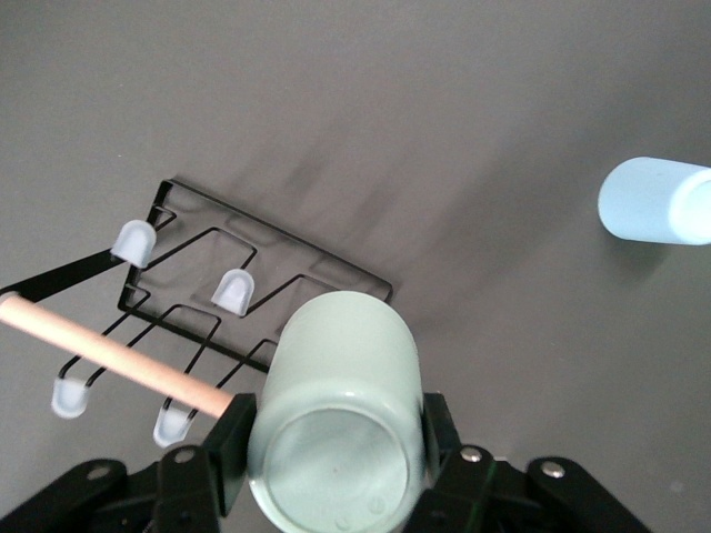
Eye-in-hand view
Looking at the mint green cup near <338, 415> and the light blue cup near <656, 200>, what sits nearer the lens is the mint green cup.
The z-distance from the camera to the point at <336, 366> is 5.6 inches.
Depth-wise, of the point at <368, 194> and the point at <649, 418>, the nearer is the point at <368, 194>.
